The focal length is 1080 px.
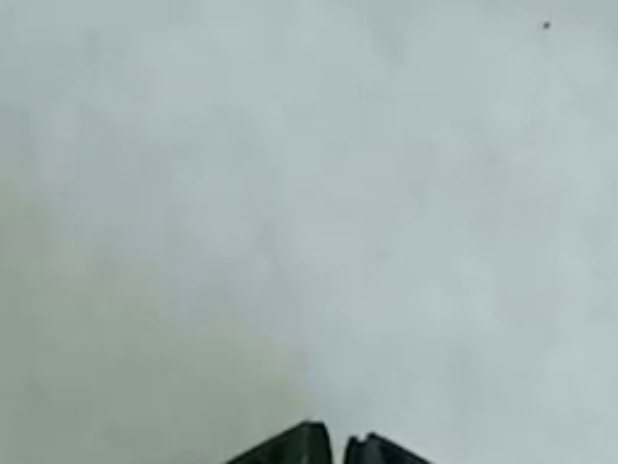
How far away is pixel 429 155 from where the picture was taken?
0.519ft

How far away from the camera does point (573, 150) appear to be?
6.28 inches

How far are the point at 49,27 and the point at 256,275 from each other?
45 mm

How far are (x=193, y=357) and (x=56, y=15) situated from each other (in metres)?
0.05

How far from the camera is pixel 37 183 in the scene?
0.15 meters

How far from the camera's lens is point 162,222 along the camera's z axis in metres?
0.15

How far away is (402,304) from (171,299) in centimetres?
3.3

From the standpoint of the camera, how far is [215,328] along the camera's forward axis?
0.15 m

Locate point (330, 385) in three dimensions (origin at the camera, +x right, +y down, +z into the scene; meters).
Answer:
(0.003, 0.022, 0.152)

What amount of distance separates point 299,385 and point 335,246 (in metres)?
0.02

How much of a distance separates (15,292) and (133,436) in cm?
2.5

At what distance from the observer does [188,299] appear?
0.499 ft

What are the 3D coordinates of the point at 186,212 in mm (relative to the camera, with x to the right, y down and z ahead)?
(-17, -3, 154)

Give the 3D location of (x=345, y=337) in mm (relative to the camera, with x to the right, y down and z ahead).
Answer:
(5, 15, 153)

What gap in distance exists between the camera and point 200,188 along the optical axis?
0.15 meters

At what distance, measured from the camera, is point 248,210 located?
0.15m

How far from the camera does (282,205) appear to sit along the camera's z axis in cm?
15.5

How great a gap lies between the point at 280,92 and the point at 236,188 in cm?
1.5
